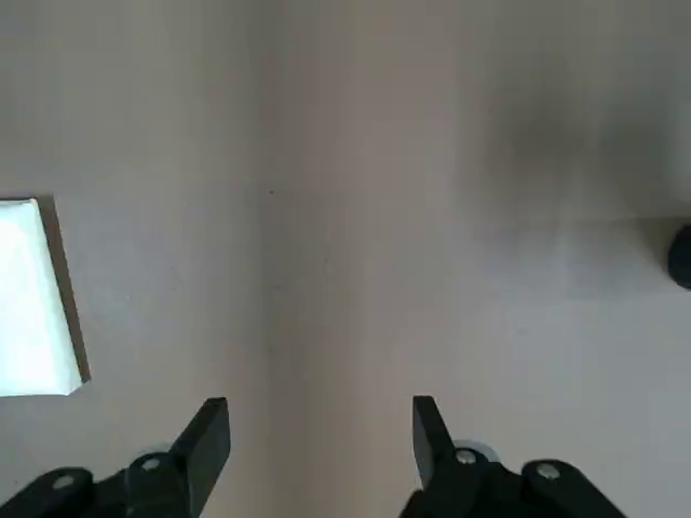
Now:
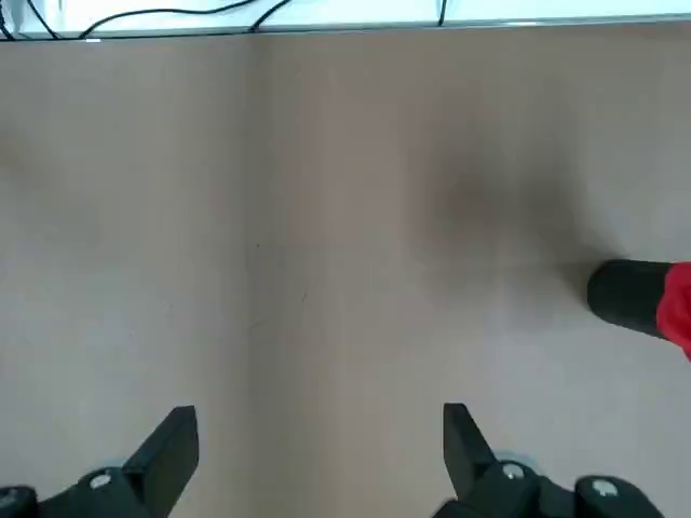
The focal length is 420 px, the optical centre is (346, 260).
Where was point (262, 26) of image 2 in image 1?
out of view
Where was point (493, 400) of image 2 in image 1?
[542, 374]
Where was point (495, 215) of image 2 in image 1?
[567, 160]
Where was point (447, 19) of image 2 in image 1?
out of view
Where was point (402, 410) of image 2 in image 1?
[438, 384]
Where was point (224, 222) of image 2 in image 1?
[226, 170]
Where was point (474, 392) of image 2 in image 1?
[521, 365]
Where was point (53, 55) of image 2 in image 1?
out of view
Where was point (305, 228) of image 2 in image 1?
[328, 177]
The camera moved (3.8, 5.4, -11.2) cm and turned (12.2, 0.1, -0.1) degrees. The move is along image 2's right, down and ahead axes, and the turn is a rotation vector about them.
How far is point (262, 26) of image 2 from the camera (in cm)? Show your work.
In image 1: out of view, so can't triangulate
Depth ≈ 59.6 cm
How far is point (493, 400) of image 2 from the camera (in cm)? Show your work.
In image 1: (542, 374)
Lens distortion: small
With the camera's turn undone = (542, 374) rotated by (-12.2, -0.1, 0.1) degrees = (558, 478)
Parallax in y = 478 − 400 = 78 px
Pixels from centre = 478 − 260 = 218 px
Depth = (focal length × move down − pixels from centre × move ahead) / parallax = (420 × 5.4 − 218 × (-11.2)) / 78 = (2268 − (-2441.6)) / 78 = 4709.6 / 78 = 60.4 cm
